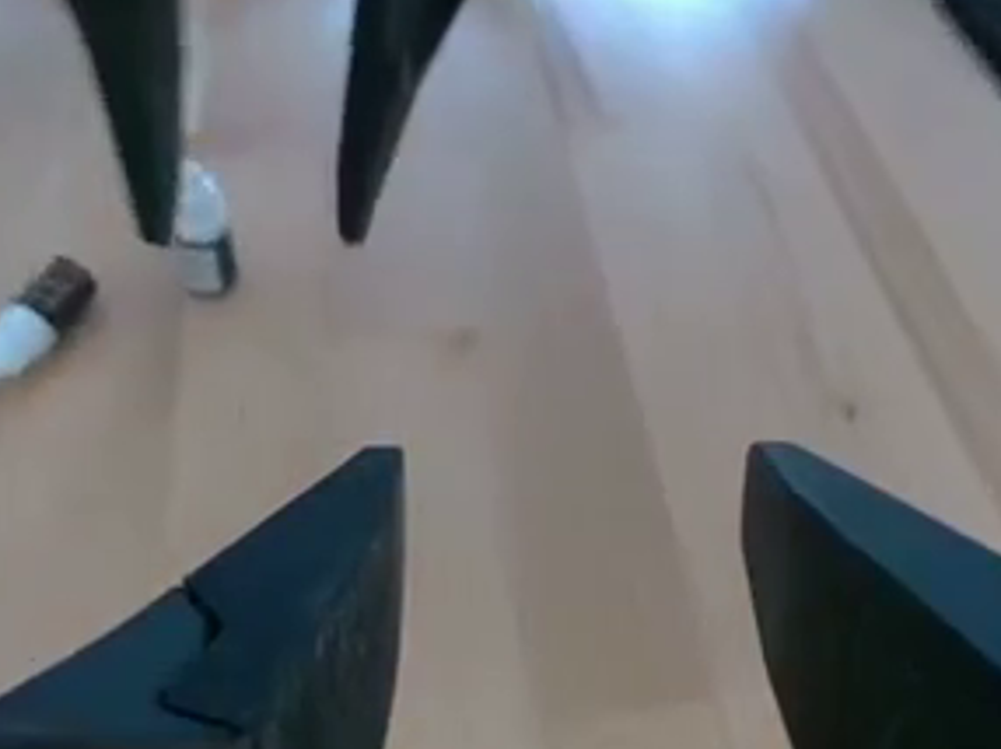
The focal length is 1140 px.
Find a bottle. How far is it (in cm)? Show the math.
Location: (204, 215)
Edge pixels: (191, 161), (212, 296)
Apparent size = sqrt((212 - 191)^2 + (296 - 161)^2) = 137 px
Physical size: about 4.6 cm
Depth = focal length * physical size / apparent size = 1140 * 4.6 / 137 = 38.3 cm
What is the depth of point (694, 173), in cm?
42.6
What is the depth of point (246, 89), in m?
0.461
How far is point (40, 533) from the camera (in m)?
0.315
